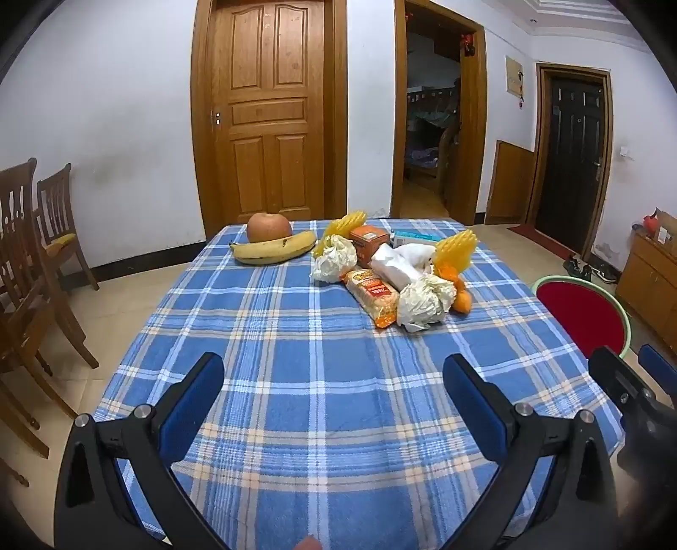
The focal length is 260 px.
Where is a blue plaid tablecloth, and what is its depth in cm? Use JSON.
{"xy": [296, 381], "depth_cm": 21.3}
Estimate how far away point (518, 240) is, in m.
2.011
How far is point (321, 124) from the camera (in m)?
1.607
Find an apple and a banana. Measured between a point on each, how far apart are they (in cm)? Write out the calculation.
Apple: pixel (270, 226), depth ≈ 39.7 cm
Banana: pixel (273, 250), depth ≈ 37.7 cm
Difference across the image ≈ 4.1 cm
Depth difference = 39.7 − 37.7 = 2.0 cm
Distance = √(difference across the image² + depth difference²) = √(4.1² + 2.0²) = 4.6 cm
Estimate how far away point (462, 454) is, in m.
0.145
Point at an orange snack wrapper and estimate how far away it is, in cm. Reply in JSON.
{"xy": [375, 298], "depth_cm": 28.3}
